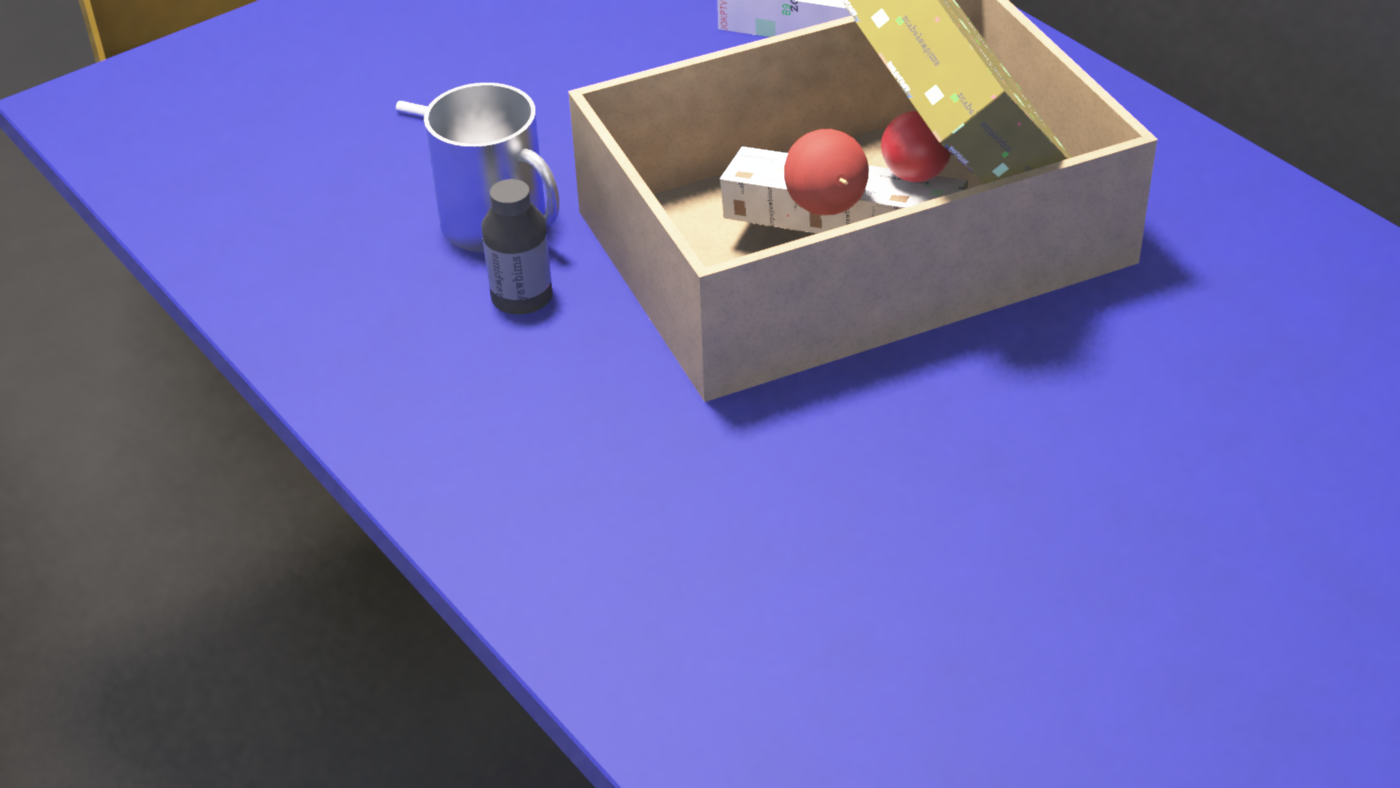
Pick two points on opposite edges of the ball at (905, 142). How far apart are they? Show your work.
Real size ≈ 5.3 cm
Edges: (890, 123), (932, 177)
Size in the image = √((932 − 890)² + (177 − 123)²) = 68 px
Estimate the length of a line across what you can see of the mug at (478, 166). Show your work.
Real size ≈ 9.1 cm
Edges: (433, 179), (538, 150)
Size in the image = √((538 − 433)² + (179 − 150)²) = 109 px
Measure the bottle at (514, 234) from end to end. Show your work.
Real size ≈ 10.9 cm
Edges: (508, 179), (523, 313)
Size in the image = √((523 − 508)² + (313 − 179)²) = 135 px
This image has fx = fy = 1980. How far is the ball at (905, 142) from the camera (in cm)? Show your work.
Distance from the camera = focal length × real size ÷ size in the image = 1980 × 5.3 ÷ 68 = 154.3 cm
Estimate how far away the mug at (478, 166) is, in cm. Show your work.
Distance from the camera = focal length × real size ÷ size in the image = 1980 × 9.1 ÷ 109 = 165.3 cm
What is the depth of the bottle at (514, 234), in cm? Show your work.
Distance from the camera = focal length × real size ÷ size in the image = 1980 × 10.9 ÷ 135 = 159.9 cm
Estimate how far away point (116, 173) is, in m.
1.718
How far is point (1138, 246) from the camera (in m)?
1.572
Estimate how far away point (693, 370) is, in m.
1.482
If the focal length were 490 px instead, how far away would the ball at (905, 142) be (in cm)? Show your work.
Distance from the camera = focal length × real size ÷ size in the image = 490 × 5.3 ÷ 68 = 38.2 cm
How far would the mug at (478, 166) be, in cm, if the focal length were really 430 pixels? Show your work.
Distance from the camera = focal length × real size ÷ size in the image = 430 × 9.1 ÷ 109 = 35.9 cm
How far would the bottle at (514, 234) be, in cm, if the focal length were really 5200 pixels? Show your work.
Distance from the camera = focal length × real size ÷ size in the image = 5200 × 10.9 ÷ 135 = 419.9 cm
